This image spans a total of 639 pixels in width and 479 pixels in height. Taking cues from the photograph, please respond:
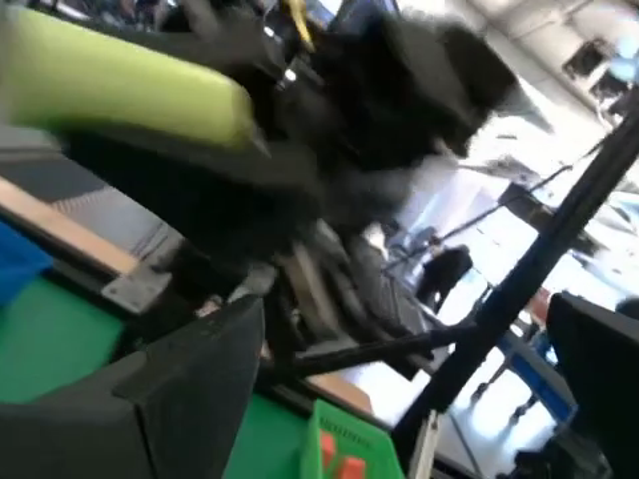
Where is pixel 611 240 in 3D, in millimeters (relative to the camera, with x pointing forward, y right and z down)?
(3821, 2778, 6)

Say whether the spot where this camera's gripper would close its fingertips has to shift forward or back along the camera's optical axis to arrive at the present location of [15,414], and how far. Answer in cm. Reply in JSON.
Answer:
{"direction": "back", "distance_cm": 6.5}

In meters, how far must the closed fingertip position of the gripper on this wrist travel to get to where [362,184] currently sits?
0.100

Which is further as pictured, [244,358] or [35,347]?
[35,347]

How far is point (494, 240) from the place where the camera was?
3.685 metres

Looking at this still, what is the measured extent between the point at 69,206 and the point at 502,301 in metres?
2.715

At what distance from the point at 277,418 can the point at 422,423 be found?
0.654ft

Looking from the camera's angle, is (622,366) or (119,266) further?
(119,266)

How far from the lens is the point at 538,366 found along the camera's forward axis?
3494 mm

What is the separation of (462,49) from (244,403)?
7.67 inches

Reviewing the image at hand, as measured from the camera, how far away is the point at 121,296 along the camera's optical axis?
1.821 feet

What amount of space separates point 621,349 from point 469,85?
169mm

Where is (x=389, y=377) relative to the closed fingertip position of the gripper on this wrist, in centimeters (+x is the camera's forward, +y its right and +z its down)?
(76.5, 12.3, 26.3)

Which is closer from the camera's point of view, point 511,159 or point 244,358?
point 244,358

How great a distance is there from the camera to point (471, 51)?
8.31 inches

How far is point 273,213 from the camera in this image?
0.160m

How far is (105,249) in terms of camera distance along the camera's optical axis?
0.654 metres

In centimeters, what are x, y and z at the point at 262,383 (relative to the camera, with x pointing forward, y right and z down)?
(58.0, -7.4, 19.2)

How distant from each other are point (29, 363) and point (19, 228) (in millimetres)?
235

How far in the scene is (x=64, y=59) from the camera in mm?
120

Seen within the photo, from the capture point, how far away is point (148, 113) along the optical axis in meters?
0.137

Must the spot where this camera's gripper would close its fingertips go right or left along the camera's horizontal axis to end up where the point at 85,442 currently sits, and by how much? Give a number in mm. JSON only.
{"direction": "left", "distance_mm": 48}

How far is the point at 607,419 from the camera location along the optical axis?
78 millimetres

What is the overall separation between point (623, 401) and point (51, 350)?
0.492 metres

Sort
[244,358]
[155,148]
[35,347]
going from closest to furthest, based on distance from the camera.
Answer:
1. [244,358]
2. [155,148]
3. [35,347]

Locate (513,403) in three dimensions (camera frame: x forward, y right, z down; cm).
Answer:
(355.1, 167.5, 142.4)

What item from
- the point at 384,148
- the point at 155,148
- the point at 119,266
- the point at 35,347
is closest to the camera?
the point at 155,148
